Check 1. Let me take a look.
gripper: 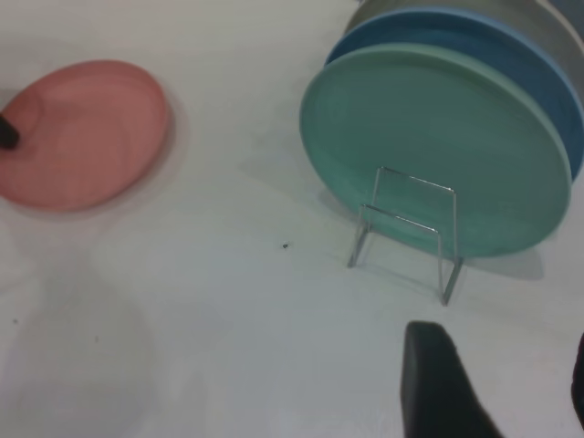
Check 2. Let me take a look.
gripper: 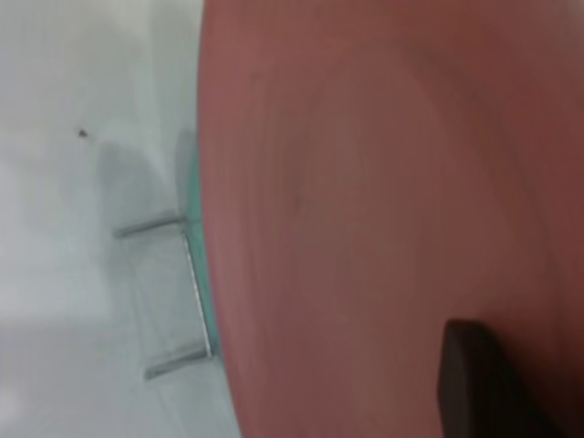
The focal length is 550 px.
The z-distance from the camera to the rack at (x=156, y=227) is 13.8 in.
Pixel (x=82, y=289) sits 12.7 in from the camera.
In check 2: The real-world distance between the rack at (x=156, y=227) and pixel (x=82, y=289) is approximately 2.3 in.
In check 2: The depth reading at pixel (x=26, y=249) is 12.3 in.
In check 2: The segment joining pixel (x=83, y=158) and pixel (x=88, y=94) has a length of 1.6 in.
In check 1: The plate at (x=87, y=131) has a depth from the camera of 24.1 in.
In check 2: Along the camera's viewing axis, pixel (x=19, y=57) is 12.9 in out.
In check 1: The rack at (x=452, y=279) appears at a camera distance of 18.3 in.
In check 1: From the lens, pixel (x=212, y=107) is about 24.0 in away.
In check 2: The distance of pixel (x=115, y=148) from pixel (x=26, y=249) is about 3.2 in.
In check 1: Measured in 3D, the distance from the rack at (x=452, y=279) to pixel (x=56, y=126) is 17.8 in.
